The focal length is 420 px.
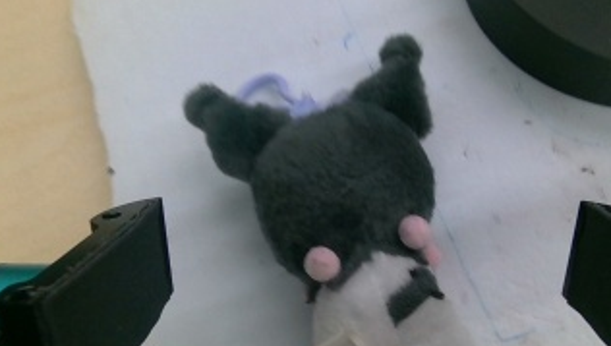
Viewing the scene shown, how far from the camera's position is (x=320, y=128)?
5.30 inches

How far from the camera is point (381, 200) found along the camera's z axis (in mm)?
123

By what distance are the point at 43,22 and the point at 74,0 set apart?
0.035 m

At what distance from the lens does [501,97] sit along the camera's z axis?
17.7 cm

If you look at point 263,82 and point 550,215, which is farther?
point 263,82

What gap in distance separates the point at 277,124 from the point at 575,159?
120 mm

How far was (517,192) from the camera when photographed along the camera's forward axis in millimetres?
164

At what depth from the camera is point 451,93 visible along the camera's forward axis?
7.15 inches

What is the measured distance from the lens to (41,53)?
0.819 feet

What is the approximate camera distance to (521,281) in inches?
6.08

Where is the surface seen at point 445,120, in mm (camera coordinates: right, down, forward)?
(60, -22, 179)

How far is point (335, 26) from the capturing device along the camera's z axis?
0.665 ft

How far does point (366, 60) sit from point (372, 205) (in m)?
0.095

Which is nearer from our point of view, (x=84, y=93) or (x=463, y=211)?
(x=463, y=211)

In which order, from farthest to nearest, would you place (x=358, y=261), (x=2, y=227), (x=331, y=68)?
(x=2, y=227) > (x=331, y=68) > (x=358, y=261)

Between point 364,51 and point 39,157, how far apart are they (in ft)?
0.579

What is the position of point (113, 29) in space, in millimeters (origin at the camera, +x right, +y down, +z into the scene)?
(-100, -75, 228)

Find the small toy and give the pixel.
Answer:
(354, 242)
